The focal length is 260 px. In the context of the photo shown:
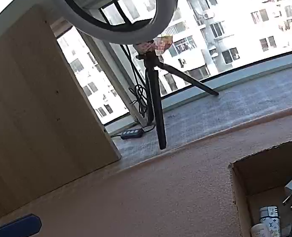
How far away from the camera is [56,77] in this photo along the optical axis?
1.796 ft

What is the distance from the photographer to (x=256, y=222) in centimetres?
27.0

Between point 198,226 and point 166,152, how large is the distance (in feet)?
0.661

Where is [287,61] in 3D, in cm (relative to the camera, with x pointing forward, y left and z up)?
(56.5, -32.9, 15.9)

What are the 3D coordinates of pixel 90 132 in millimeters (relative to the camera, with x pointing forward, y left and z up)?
(578, 125, -27)

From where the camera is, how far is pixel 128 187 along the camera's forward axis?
481mm

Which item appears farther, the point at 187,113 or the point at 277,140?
the point at 187,113

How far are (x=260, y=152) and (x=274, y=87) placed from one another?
293mm

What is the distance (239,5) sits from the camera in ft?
1.840

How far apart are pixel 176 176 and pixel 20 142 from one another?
0.432 meters

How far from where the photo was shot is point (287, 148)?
27.8cm

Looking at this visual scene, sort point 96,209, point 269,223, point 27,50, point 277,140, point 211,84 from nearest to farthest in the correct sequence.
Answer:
1. point 269,223
2. point 277,140
3. point 96,209
4. point 27,50
5. point 211,84

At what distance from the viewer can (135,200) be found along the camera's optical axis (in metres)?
0.440

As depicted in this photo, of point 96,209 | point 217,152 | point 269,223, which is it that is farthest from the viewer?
point 96,209

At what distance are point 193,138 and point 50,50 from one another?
360mm

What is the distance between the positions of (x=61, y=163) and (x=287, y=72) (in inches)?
23.07

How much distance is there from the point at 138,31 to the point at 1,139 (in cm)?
45.5

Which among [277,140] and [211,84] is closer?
[277,140]

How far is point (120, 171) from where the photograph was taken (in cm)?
53.8

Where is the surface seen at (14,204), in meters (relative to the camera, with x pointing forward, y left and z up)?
(0.716, 0.426, -0.232)

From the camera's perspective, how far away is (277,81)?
1.752 feet

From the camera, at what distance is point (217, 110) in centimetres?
55.2

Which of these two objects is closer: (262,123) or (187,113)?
(262,123)
